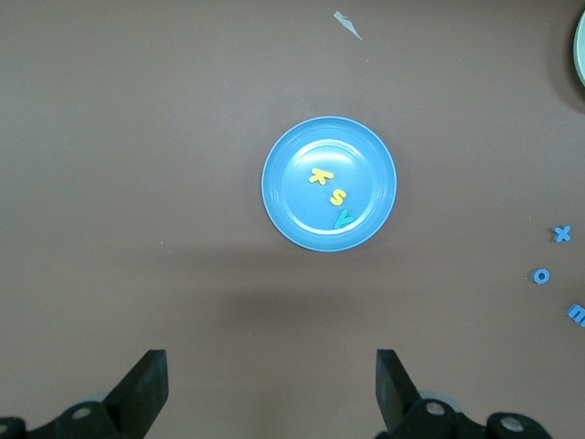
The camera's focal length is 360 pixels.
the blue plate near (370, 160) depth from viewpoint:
531 millimeters
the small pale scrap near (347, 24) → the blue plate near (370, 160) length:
201 millimeters
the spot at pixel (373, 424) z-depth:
597 millimeters
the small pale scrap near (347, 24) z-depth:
515 millimeters
